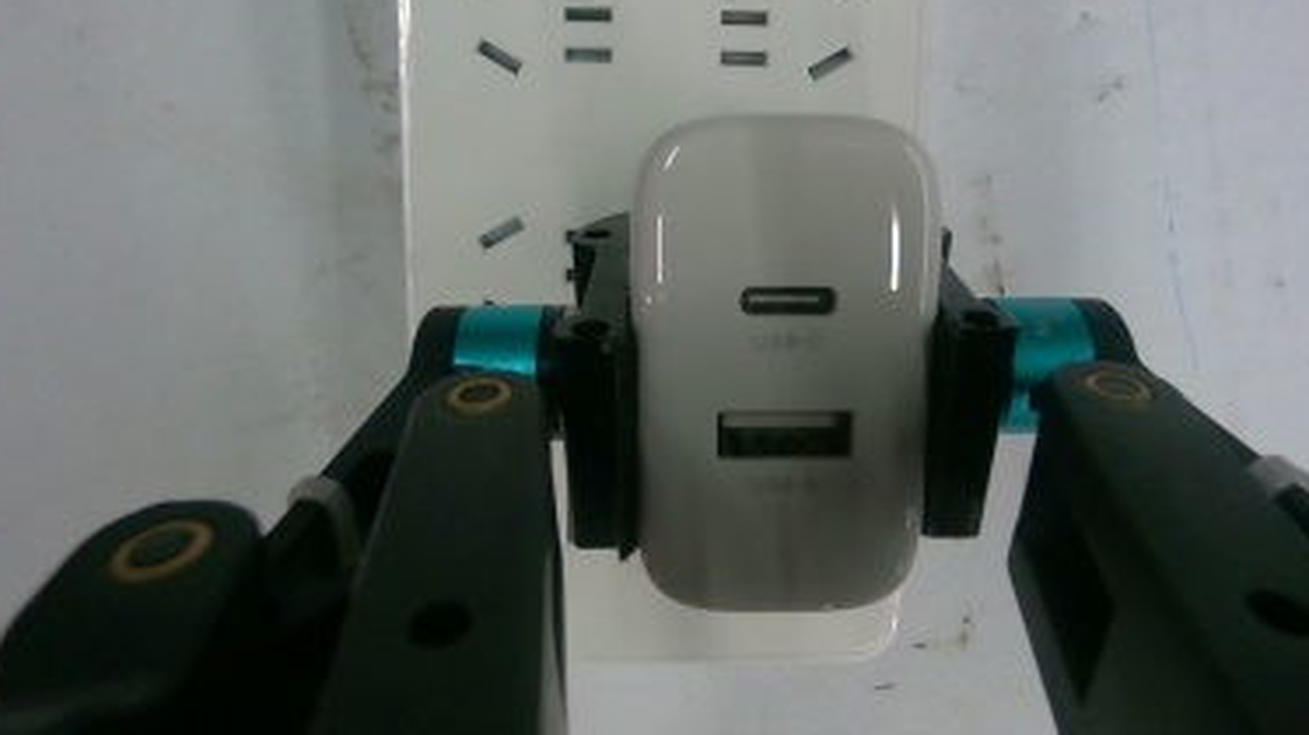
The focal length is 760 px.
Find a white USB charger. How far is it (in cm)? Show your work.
Position in the image: (778, 404)
Endpoints: (785, 117), (785, 610)
Size in the image = 610 - 117 = 493 px
Actual size ≈ 4.5 cm
Depth = focal length × actual size / size in the image = 760 × 4.5 / 493 = 6.9 cm
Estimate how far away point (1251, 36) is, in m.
0.155
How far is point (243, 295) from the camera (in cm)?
15.5
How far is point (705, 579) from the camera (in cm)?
7.1
